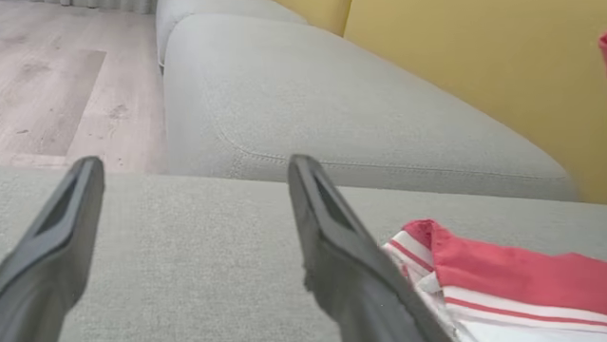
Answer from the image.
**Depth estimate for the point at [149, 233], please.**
about 31.5 cm

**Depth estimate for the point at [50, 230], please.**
about 7.3 cm

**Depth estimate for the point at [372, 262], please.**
about 8.0 cm

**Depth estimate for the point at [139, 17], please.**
about 308.0 cm

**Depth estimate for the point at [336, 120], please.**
about 68.9 cm

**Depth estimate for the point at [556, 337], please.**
about 27.5 cm

